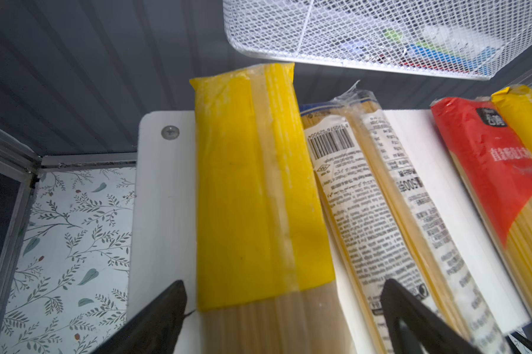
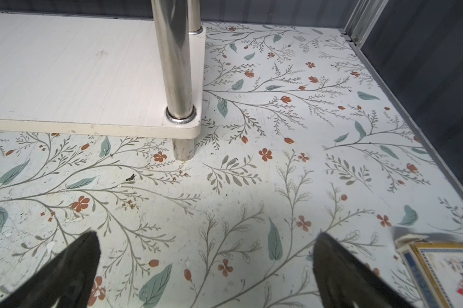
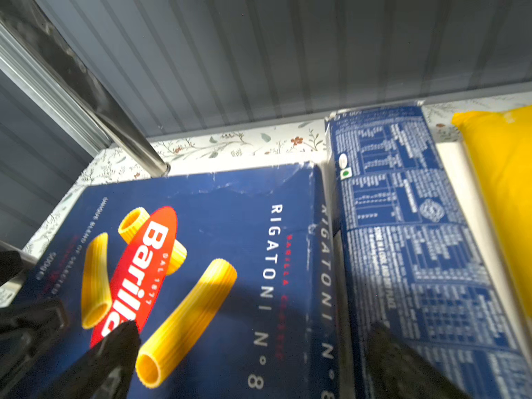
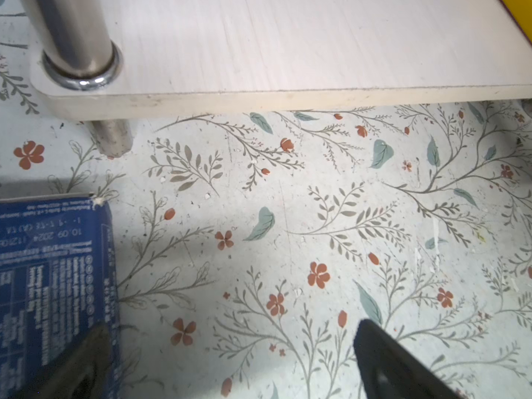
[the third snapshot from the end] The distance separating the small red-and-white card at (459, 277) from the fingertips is 23 cm.
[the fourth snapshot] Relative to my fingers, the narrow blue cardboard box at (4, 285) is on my left.
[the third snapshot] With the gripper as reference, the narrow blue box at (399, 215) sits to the right.
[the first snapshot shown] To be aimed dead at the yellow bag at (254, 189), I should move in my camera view up.
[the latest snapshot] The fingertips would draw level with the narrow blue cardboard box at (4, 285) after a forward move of 1 cm.
